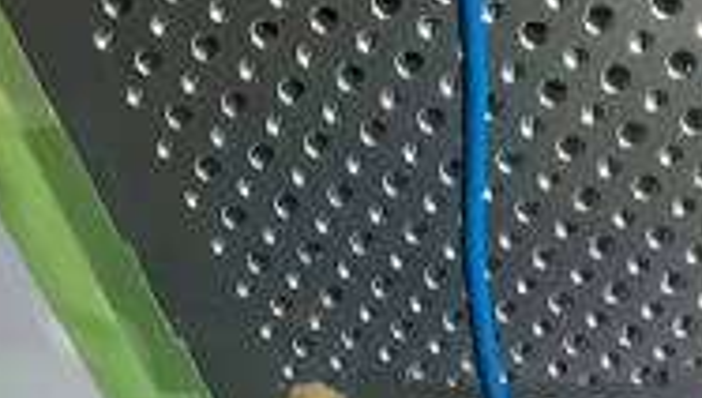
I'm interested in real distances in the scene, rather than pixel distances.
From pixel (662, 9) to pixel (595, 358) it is 13.6 cm.
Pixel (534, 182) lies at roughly 36.3 cm from the camera.
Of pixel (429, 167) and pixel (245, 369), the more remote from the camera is pixel (245, 369).
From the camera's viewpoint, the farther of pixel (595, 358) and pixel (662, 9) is pixel (595, 358).
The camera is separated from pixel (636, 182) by 35.8 cm.
